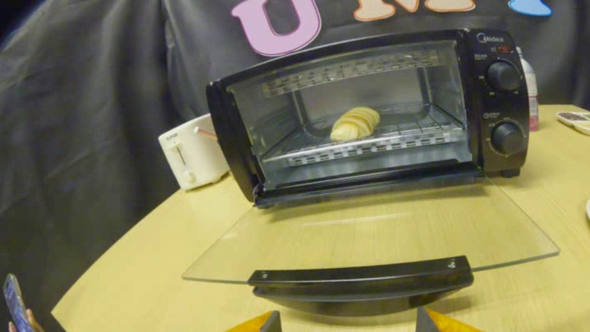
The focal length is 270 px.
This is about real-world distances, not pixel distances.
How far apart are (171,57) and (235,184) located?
791 millimetres

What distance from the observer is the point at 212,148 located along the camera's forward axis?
0.563 meters

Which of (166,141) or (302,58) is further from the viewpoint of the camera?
(166,141)

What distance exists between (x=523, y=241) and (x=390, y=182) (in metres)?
0.159

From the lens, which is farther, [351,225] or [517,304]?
[351,225]

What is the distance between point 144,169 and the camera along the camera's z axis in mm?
869

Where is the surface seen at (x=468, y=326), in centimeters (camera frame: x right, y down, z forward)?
(7.9, 8.4, 8.3)

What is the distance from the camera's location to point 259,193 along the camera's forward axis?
1.105ft

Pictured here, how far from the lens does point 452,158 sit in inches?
10.37

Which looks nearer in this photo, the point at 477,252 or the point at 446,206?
the point at 477,252

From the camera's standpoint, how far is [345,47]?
24.1 centimetres

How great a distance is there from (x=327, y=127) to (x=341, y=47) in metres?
0.254

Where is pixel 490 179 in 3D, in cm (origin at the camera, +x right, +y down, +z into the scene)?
(22.8, 0.9, 25.7)

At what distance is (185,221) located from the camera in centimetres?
43.4

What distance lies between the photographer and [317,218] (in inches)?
11.86

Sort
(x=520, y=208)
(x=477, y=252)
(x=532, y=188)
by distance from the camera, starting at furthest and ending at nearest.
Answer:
(x=532, y=188) > (x=520, y=208) > (x=477, y=252)

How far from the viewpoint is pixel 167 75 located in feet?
3.139

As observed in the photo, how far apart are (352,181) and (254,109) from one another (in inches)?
6.38

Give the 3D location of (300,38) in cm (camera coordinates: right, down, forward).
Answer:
(-0.5, -44.7, 73.7)

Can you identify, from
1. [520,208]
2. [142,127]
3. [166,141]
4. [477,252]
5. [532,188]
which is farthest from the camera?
[142,127]

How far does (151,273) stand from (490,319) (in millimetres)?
375

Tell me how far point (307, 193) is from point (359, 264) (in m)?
0.133

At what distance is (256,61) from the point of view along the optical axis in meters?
0.818
